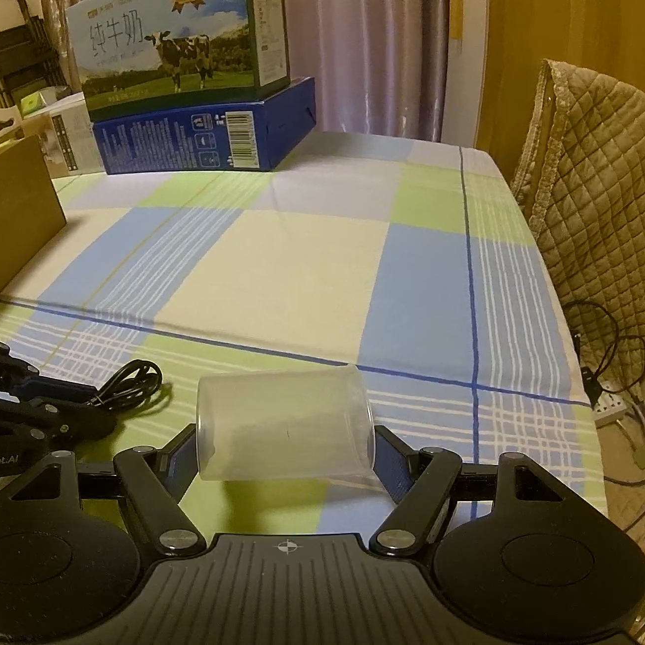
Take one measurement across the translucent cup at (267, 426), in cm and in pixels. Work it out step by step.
True span ≈ 6.0 cm
Endpoints: (197, 431), (373, 420)
Span in the image = √((373 − 197)² + (431 − 420)²) = 176 px
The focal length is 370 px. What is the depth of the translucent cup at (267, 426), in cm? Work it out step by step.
Distance = focal length × true span / span in the image = 370 × 6.0 / 176 = 12.6 cm
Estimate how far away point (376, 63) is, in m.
1.019
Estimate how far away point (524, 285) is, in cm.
26.3
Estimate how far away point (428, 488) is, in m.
0.073
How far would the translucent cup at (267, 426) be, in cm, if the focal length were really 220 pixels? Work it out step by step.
Distance = focal length × true span / span in the image = 220 × 6.0 / 176 = 7.5 cm
